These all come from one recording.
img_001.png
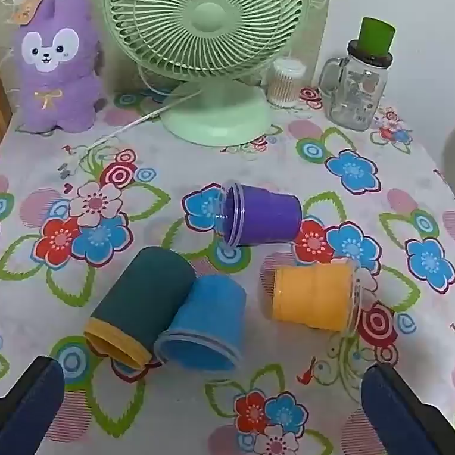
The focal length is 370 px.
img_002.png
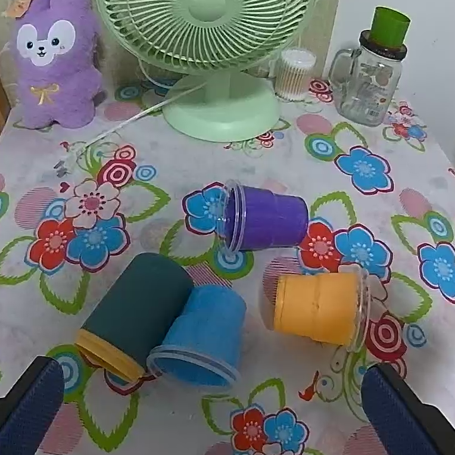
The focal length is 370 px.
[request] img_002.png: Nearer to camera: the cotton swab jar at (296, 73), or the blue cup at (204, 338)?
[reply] the blue cup
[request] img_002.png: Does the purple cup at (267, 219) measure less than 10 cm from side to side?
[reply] yep
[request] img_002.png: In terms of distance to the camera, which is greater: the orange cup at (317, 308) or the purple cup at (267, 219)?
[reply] the purple cup
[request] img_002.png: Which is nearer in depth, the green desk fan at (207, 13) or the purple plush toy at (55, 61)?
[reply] the green desk fan
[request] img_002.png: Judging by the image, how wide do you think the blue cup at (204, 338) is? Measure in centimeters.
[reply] about 6.1 cm
